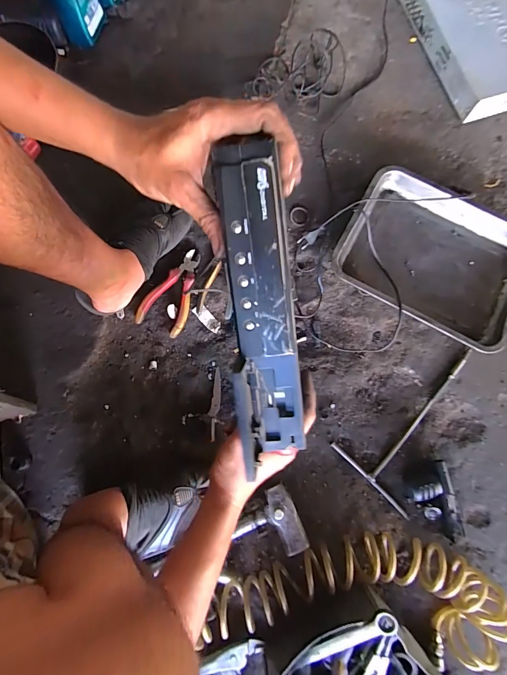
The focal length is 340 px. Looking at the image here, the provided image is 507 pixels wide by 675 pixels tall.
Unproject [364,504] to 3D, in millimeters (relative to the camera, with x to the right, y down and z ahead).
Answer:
(194, 292, 599)

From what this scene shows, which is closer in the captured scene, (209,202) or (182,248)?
(209,202)

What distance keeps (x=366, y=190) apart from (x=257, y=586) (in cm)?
74.2

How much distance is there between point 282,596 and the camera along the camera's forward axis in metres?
0.529

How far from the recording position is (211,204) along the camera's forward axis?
11.51 inches

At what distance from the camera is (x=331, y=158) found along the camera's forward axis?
2.385ft

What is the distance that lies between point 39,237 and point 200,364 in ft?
1.223

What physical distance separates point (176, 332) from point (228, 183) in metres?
0.427

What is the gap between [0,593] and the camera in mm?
180

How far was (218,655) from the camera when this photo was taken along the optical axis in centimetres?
54.1

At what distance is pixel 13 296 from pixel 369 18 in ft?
3.268

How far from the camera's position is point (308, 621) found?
525 mm

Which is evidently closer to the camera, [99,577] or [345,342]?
[99,577]

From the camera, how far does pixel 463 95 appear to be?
0.717 meters

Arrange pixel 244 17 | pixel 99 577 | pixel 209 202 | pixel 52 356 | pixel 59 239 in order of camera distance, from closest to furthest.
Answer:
1. pixel 99 577
2. pixel 209 202
3. pixel 59 239
4. pixel 52 356
5. pixel 244 17

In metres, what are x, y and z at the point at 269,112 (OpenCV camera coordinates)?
(0.012, -0.168, 0.254)

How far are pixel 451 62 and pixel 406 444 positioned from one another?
80.7 cm

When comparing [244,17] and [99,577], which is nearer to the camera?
[99,577]

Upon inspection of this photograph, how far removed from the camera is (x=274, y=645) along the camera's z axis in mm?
524

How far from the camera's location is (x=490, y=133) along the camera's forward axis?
73.8 cm

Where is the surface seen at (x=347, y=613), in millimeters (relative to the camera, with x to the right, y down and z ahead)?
(139, 407, 504)

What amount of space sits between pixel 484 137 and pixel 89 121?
2.689 ft

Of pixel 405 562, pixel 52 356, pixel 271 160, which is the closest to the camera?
pixel 271 160
